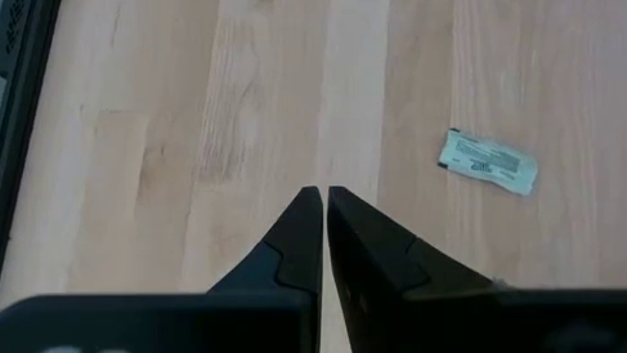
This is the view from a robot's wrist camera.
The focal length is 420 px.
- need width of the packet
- The true width of the packet is 2.8 cm.
